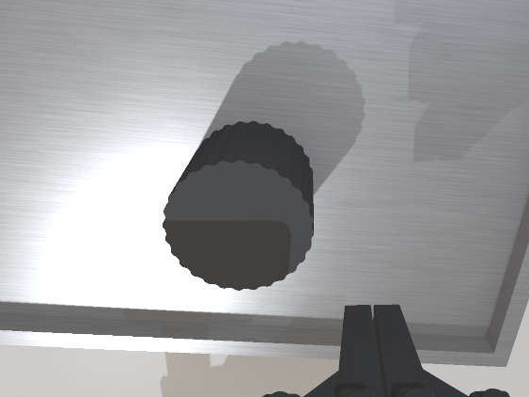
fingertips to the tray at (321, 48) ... 78 mm
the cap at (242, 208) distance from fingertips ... 45 mm
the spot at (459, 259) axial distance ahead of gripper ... 48 mm
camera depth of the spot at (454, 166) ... 155 mm
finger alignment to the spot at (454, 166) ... right: 30 mm / up: 25 mm
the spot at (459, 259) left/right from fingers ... right: 36 mm
